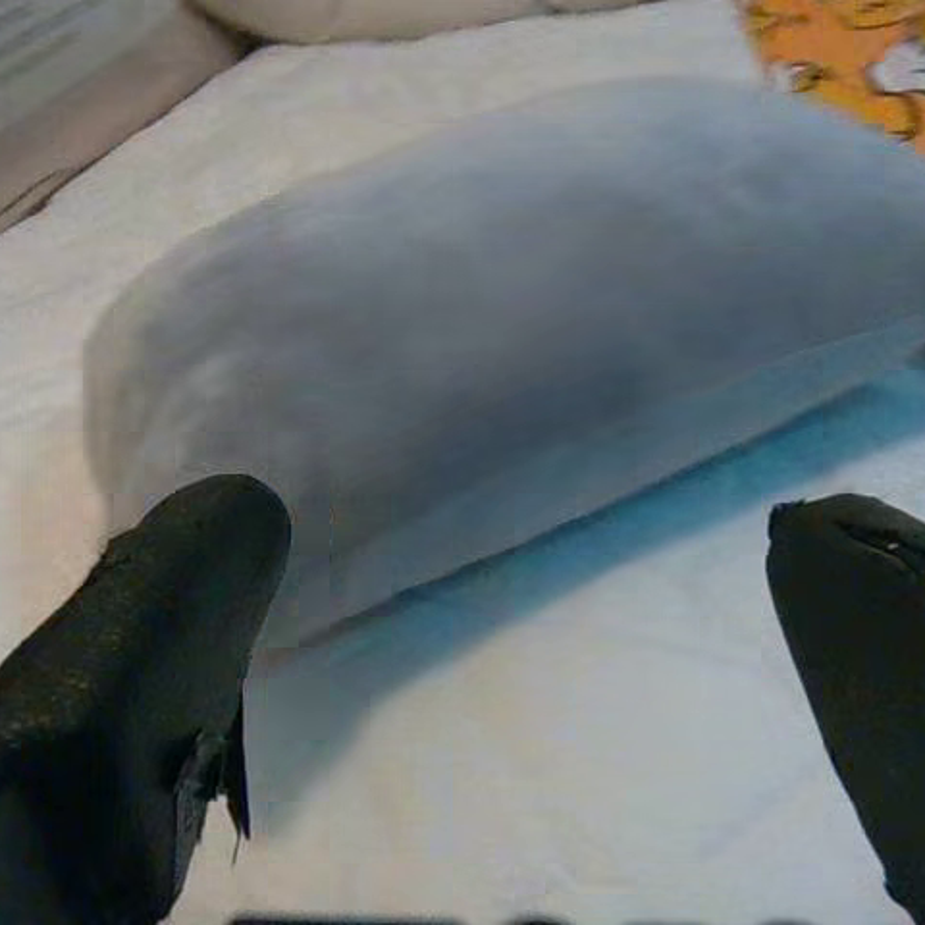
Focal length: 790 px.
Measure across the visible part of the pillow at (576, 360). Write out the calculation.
Real span ≈ 17.2 cm
Edges: (470, 120), (635, 492)
Span in pixels = √((635 - 470)² + (492 - 120)²) = 407 px
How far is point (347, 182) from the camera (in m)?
0.31
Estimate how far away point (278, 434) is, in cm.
25.4
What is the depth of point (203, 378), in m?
0.26
